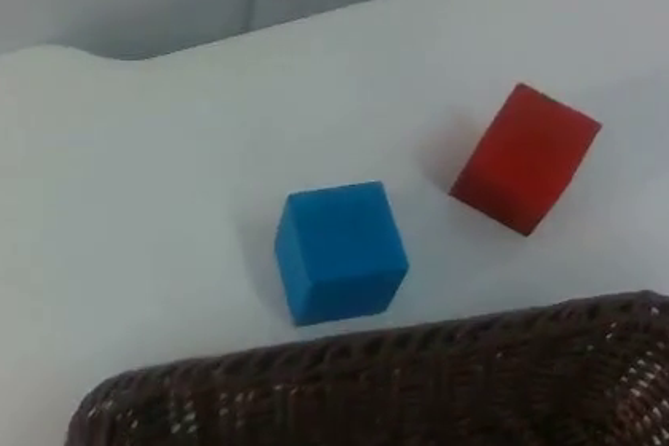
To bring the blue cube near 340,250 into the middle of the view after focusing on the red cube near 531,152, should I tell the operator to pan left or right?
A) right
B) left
B)
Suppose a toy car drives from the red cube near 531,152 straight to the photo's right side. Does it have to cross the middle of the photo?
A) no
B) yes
A)
